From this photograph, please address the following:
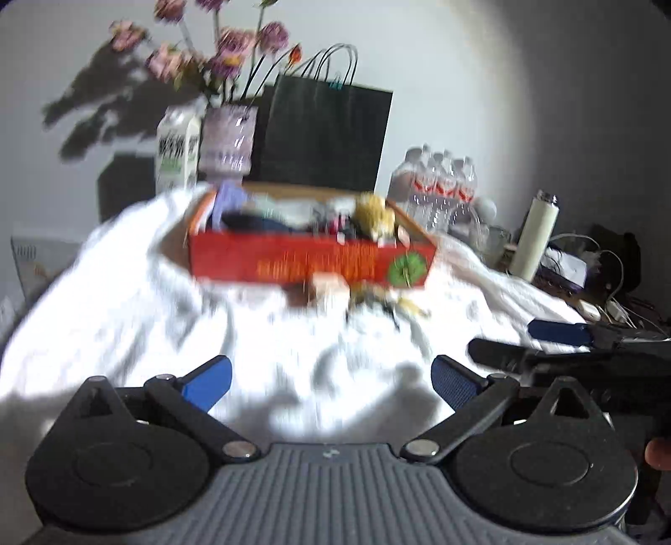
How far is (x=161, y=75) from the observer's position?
1.295 ft

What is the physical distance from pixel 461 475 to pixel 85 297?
387 mm

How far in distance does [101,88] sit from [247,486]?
938 mm

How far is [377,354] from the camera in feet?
0.96

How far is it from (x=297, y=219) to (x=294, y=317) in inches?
7.90

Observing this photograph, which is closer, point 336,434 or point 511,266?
point 336,434

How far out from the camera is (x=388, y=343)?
0.32 m

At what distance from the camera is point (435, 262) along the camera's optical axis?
507 millimetres

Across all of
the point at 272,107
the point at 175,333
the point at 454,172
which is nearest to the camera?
the point at 175,333

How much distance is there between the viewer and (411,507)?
4.2 cm

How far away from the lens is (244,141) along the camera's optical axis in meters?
0.58

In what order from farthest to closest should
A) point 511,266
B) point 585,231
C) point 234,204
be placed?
1. point 585,231
2. point 511,266
3. point 234,204

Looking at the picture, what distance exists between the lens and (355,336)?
0.32 m

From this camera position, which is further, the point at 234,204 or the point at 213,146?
the point at 213,146

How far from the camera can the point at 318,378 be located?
0.27 metres

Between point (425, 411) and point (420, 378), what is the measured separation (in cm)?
3.6

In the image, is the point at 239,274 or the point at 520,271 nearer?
the point at 239,274

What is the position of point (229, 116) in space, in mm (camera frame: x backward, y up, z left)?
(-534, 323, 203)

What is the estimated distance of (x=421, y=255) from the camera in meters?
0.40

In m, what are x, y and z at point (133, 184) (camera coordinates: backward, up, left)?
(-0.679, 0.254, 0.526)

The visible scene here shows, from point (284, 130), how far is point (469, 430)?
2.065 ft

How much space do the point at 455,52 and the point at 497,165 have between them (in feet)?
1.09

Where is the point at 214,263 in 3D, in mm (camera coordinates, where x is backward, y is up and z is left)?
(-354, 20, 140)
